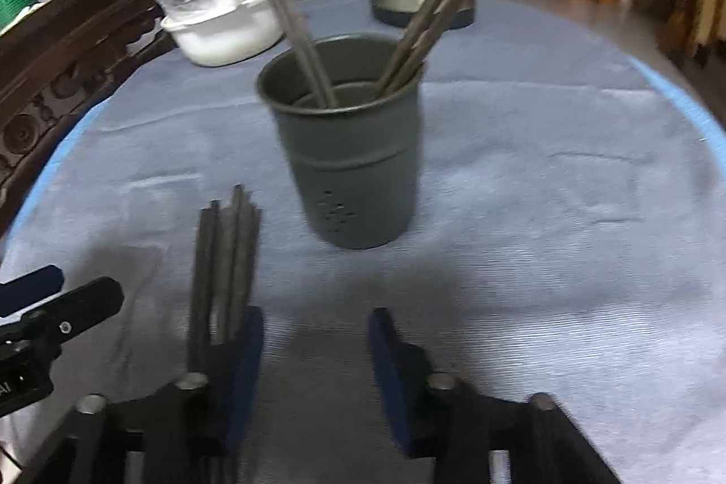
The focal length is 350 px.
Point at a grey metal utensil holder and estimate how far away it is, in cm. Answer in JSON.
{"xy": [352, 156], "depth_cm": 14.8}
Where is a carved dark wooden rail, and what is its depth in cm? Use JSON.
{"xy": [49, 87], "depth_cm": 37.2}
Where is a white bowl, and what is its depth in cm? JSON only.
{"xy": [234, 36], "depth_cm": 37.8}
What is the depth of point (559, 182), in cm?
20.3
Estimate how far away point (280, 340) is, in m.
0.178
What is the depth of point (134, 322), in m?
0.202
